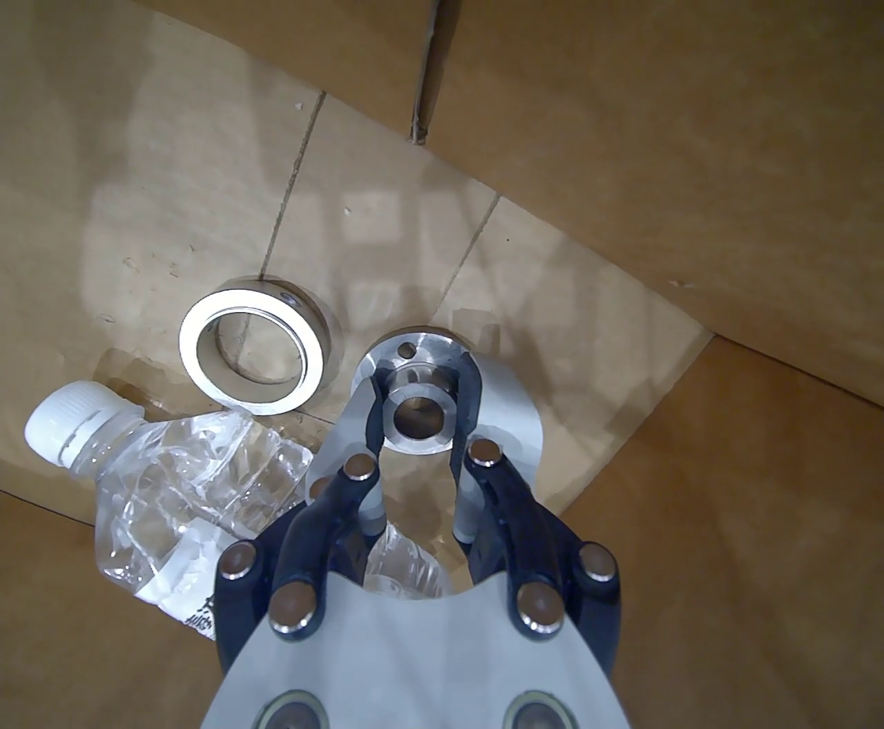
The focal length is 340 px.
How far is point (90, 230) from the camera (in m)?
0.109
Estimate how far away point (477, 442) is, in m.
0.084
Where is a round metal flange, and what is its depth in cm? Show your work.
Position in the image: (416, 360)
Opposite edges: (395, 450), (416, 329)
Size in pixels = √((416 - 395)² + (450 - 329)²) = 123 px
Actual size ≈ 4.9 cm
Depth = focal length × actual size / size in pixels = 340 × 4.9 / 123 = 13.5 cm
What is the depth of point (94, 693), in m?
0.111
